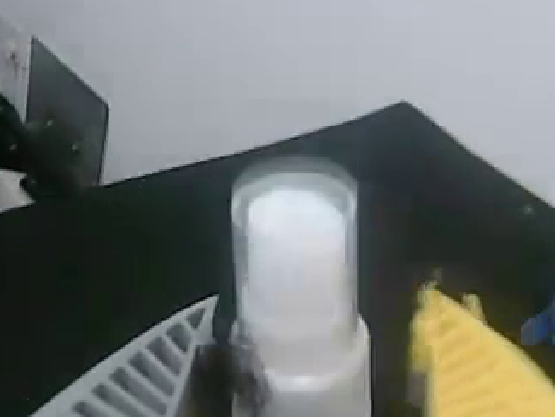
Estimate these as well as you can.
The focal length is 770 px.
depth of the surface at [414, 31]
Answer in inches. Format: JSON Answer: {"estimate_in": 32.1}
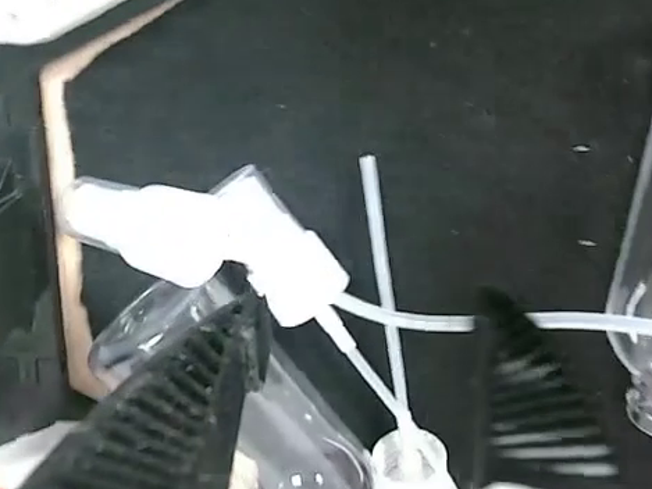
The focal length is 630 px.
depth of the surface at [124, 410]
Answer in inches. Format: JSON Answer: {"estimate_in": 3.8}
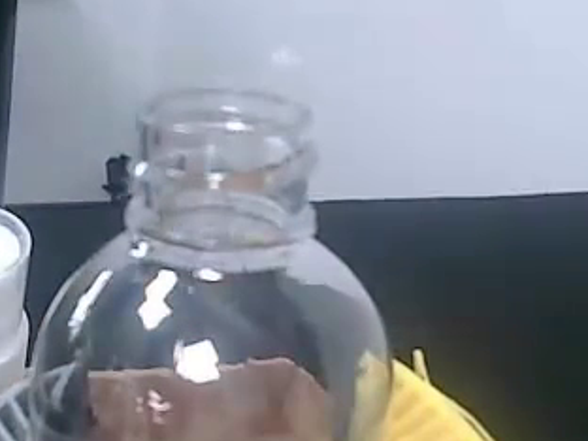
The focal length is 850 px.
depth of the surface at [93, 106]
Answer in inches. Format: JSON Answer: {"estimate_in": 61.7}
